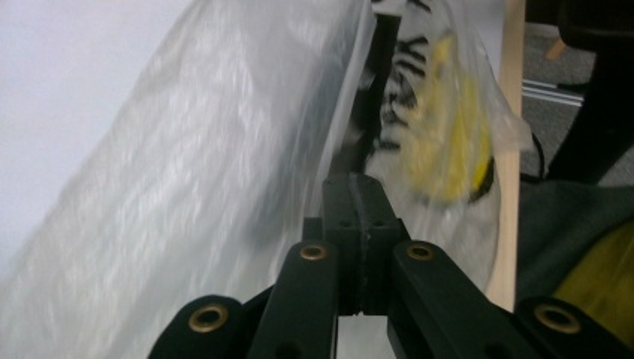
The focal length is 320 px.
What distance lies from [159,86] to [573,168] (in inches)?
19.93

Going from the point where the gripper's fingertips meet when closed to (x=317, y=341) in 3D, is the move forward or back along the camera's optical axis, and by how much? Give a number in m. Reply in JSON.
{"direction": "back", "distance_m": 0.063}

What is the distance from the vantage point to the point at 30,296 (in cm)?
18.9

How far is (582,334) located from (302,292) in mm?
47

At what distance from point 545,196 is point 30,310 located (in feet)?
1.350

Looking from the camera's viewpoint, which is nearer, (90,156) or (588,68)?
(90,156)

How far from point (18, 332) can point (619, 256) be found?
0.419m

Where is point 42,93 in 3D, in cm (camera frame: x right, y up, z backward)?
(-22.8, 7.1, -26.9)

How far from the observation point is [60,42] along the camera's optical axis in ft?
0.987

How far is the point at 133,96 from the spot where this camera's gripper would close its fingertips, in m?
0.238

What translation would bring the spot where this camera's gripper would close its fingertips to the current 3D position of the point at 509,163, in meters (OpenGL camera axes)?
(0.138, 0.018, -0.135)

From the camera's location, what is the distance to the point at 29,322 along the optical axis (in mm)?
183

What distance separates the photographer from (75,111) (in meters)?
0.259

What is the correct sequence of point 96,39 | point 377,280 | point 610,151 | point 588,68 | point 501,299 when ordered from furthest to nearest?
1. point 588,68
2. point 610,151
3. point 96,39
4. point 501,299
5. point 377,280

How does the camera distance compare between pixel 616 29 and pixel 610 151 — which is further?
pixel 610 151

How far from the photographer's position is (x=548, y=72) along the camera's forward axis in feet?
4.103

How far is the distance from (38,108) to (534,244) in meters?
0.437

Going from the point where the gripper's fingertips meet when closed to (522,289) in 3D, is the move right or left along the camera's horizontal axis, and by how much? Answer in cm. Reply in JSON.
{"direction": "right", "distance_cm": 16.3}

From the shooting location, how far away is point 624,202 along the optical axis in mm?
274

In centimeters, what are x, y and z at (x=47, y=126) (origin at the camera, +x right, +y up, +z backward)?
(-21.0, 4.1, -25.1)

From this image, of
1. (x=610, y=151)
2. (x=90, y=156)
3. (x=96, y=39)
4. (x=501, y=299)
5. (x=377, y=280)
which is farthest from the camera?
(x=610, y=151)

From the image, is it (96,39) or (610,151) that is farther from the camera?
(610,151)

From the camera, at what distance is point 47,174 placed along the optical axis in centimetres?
23.0

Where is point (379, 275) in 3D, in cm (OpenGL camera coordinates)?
(1.6, -2.4, -7.9)

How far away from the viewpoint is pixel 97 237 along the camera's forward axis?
20.6cm

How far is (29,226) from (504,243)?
315mm

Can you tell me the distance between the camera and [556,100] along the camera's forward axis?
1179 millimetres
